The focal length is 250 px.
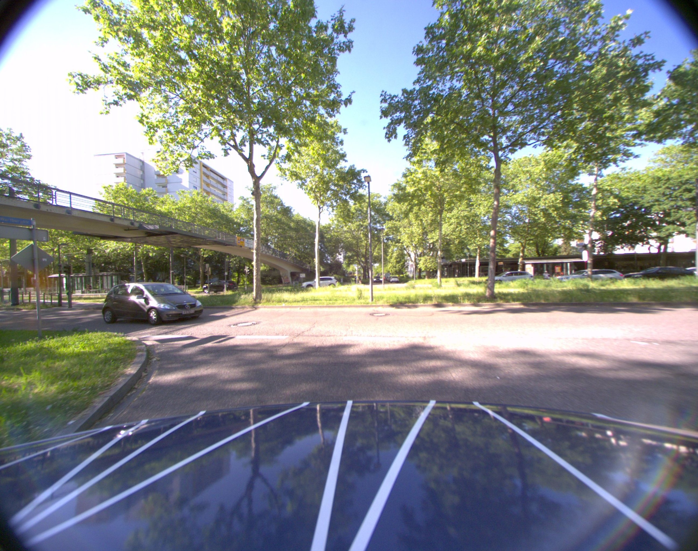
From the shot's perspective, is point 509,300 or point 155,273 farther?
point 155,273

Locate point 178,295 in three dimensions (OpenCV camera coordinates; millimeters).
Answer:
(-7308, 718, 10409)

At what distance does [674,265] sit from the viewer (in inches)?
1703

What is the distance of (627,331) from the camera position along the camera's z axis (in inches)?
253

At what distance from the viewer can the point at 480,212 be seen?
3295 cm

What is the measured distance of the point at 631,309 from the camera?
9.61m

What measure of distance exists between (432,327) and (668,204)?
45.1 meters

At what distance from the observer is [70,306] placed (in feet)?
59.1

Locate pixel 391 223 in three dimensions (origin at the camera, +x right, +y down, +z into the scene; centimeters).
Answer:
(809, -1082, 4830)

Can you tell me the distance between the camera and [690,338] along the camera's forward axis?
5.68m

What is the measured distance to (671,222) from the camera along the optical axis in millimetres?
33539

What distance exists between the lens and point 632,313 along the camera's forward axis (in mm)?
8779

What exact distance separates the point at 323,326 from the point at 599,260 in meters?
59.0

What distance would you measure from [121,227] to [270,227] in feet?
96.4

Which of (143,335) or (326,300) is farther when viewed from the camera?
(326,300)

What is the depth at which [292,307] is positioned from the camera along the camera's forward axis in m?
12.3

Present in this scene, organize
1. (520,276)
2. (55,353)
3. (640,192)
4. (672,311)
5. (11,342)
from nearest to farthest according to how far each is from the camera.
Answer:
(55,353) < (11,342) < (672,311) < (520,276) < (640,192)

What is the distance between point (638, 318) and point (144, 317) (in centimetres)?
1693

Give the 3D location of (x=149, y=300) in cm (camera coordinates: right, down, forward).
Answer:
(-743, 82, 905)

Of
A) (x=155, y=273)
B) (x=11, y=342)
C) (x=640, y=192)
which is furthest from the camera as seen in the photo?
(x=155, y=273)

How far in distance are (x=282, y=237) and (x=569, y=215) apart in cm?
4411

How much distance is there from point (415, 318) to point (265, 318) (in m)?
6.20
